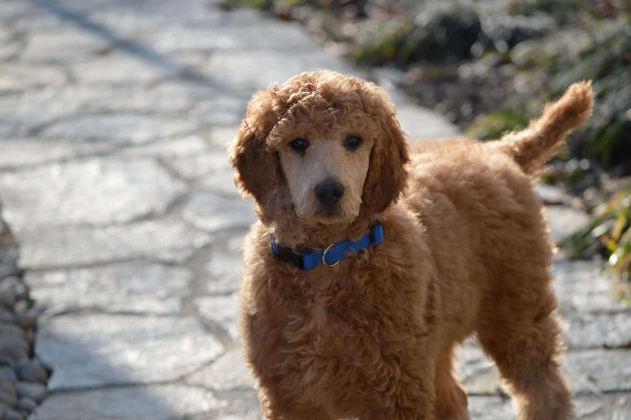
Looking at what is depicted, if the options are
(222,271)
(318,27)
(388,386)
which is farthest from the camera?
(318,27)

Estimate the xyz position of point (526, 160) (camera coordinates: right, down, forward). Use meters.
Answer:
(0.90, -0.21, 3.61)

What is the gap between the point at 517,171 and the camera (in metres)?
3.44

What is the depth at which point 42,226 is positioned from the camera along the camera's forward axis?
544 centimetres

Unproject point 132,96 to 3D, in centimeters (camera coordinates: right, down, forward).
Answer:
(-168, -104, 775)

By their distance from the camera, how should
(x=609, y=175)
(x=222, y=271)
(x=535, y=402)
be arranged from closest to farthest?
(x=535, y=402) → (x=222, y=271) → (x=609, y=175)

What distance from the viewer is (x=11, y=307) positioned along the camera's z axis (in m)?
4.46

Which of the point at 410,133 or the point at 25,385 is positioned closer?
the point at 25,385

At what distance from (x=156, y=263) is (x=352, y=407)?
96.7 inches

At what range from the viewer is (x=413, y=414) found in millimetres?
2805

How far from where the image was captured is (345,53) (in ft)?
28.0

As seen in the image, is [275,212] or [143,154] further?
[143,154]

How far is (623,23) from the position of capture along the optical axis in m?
6.77

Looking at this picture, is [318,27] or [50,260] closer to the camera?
[50,260]

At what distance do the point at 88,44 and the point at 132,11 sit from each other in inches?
56.0

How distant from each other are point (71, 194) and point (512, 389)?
3584 mm

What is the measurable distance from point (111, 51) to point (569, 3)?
189 inches

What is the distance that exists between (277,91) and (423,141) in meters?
1.07

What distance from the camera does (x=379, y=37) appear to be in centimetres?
846

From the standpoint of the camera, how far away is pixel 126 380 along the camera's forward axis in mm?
3900

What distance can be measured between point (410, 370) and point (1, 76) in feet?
21.9

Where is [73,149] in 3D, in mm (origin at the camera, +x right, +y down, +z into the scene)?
(-1892, -474, 6622)

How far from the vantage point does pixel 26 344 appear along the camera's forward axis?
4157 mm
